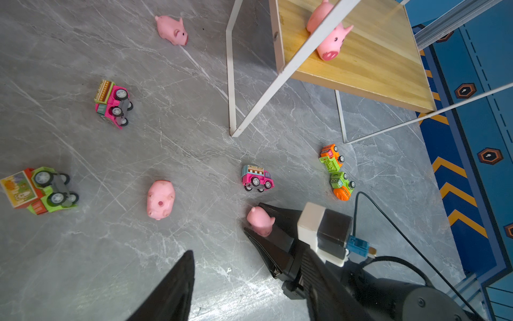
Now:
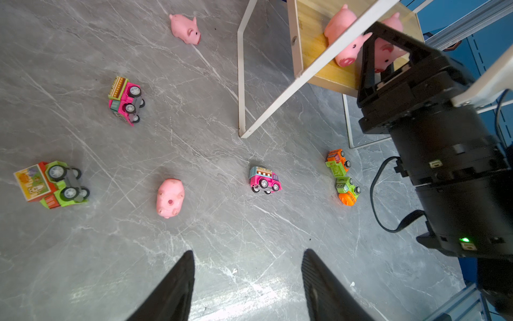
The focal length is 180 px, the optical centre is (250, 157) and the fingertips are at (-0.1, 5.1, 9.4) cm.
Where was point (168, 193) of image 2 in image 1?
[158, 194]
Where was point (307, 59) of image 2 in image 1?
[289, 54]
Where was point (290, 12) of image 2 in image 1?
[271, 7]
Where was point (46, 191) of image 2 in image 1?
[32, 197]
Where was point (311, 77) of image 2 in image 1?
[293, 72]
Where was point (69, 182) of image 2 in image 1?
[57, 187]
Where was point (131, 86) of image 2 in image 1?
[118, 89]
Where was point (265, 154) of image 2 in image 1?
[257, 152]
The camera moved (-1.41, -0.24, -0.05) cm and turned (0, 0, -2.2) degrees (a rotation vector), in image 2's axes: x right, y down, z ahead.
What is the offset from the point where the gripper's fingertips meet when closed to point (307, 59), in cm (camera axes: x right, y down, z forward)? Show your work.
Match in image 1: (289, 54)
Lens distortion: small
With the camera's turn undone = (289, 54) rotated by (0, 0, 2.2) degrees = (293, 56)
Shift in x = 293 − 307 = -14 px
Pixels from centre = 293 − 250 = 43 px
Depth = (focal length × move right − pixels from centre × move ahead) ÷ shift = (180 × (-1.41) − 43 × (-0.05)) ÷ (-14) = (-253.8 − (-2.15)) ÷ (-14) = -251.65 ÷ (-14) = 18.0 cm
Right of the camera ≈ 5.8 cm
Down from the camera ≈ -9.2 cm
From the fingertips = (right, down, depth) − fingertips = (5.8, -9.2, 18.0) − (-0.1, 5.1, 9.4) = (5.9, -14.3, 8.6) cm
If I closed now, would that point be between the fingertips? no
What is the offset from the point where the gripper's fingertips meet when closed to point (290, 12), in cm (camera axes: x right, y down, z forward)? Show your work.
Match in image 1: (271, 7)
Lens distortion: small, but non-square pixels can throw off triangulation
Estimated depth ≈ 18.4 cm
Right of the camera ≈ 4.2 cm
Down from the camera ≈ -13.9 cm
From the fingertips = (right, down, depth) − fingertips = (4.2, -13.9, 18.4) − (-0.1, 5.1, 9.4) = (4.3, -19.0, 9.0) cm
If I closed now, would that point be between the fingertips? no
